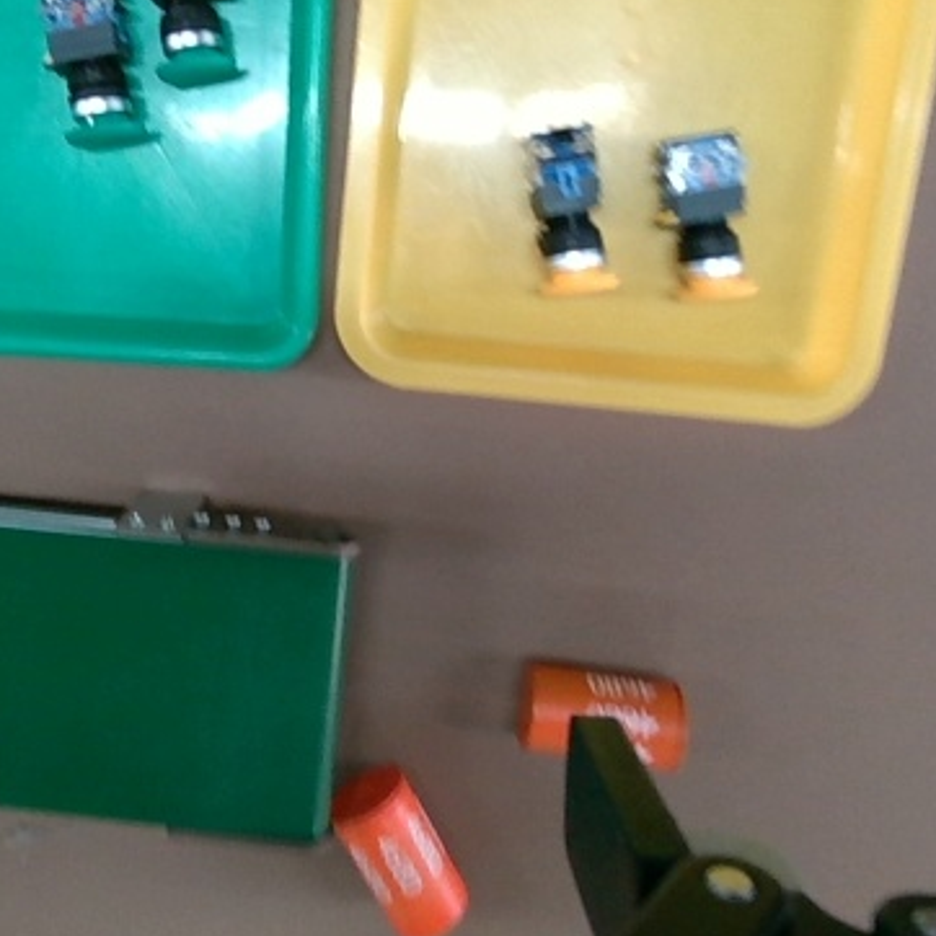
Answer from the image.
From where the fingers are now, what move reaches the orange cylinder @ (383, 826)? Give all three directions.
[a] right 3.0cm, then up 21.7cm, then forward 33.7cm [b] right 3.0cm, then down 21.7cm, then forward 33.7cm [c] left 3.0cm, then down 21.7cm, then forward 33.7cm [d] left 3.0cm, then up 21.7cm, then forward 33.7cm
b
